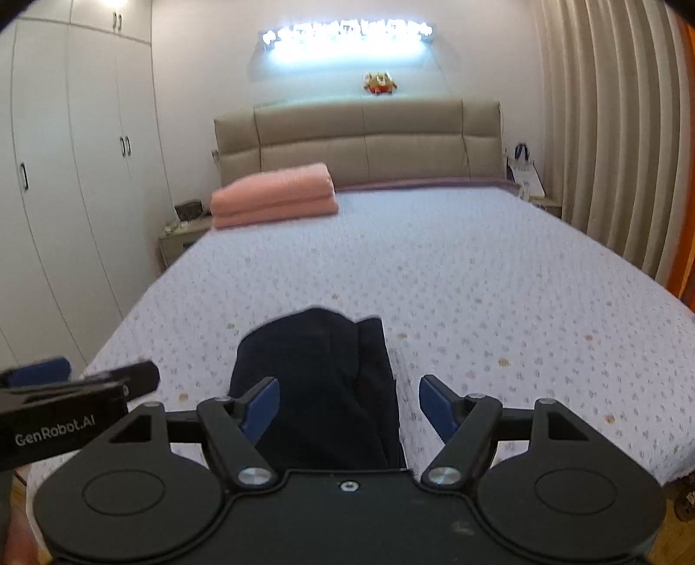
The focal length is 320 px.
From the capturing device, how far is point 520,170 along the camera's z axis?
1.907m

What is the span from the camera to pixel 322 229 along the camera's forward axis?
124.6cm

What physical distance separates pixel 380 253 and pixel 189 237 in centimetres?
141.4

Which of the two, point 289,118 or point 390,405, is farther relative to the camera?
point 289,118

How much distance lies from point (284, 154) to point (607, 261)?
1.765 metres

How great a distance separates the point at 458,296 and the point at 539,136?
6.140 feet

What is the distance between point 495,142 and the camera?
1.715 metres

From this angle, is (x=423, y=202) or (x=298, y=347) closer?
(x=298, y=347)

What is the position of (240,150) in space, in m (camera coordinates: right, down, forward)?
(-0.717, -0.966, 1.784)

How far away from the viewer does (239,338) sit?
0.673m

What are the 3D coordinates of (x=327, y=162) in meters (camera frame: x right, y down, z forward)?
(-0.159, -0.844, 1.795)

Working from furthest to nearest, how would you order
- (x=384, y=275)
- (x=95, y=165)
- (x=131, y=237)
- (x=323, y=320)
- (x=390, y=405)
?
(x=131, y=237)
(x=95, y=165)
(x=384, y=275)
(x=323, y=320)
(x=390, y=405)

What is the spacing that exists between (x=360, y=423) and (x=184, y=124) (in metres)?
2.316

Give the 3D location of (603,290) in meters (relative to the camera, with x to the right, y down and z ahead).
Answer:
(0.691, -0.038, 0.704)

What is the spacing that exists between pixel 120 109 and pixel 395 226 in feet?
5.955

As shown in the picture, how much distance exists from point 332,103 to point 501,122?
1.125 metres

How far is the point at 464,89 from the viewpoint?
166.7 cm

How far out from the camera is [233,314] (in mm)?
756

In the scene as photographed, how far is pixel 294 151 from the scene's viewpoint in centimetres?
177.4

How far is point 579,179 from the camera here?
4.859 feet

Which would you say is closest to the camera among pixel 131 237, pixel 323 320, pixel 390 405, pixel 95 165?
pixel 390 405

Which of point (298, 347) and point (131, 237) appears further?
point (131, 237)

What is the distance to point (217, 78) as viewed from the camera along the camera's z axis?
5.388ft
